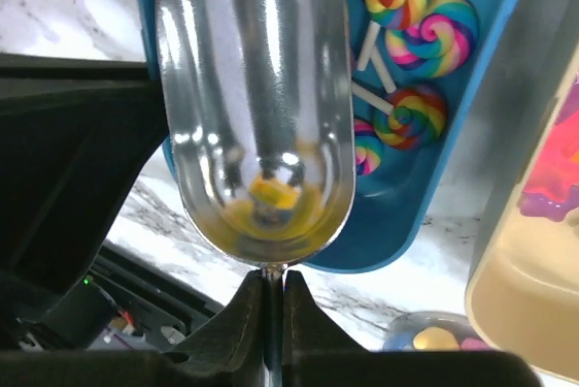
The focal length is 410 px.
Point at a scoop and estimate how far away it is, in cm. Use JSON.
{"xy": [253, 52], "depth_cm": 11.9}
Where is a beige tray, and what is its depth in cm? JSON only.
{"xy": [542, 297], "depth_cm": 17.2}
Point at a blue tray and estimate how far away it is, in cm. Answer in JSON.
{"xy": [393, 196], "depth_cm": 16.7}
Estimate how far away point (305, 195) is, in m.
0.13
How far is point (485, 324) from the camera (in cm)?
15.5
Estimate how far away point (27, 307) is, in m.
0.11
